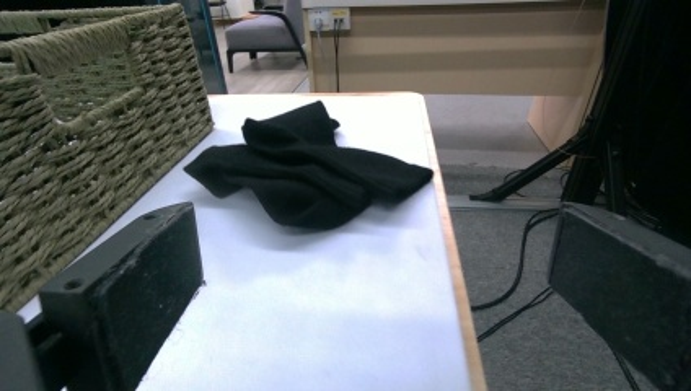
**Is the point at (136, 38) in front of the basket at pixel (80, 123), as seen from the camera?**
no

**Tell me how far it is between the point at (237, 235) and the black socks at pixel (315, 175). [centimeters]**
6.8

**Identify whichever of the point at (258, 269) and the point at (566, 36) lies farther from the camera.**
point at (566, 36)

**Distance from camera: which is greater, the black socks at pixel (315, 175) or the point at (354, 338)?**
black socks at pixel (315, 175)

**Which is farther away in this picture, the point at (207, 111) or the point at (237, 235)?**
point at (207, 111)

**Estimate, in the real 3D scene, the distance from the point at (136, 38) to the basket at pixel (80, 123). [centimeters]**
8.5

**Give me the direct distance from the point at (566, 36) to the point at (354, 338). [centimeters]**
159.5

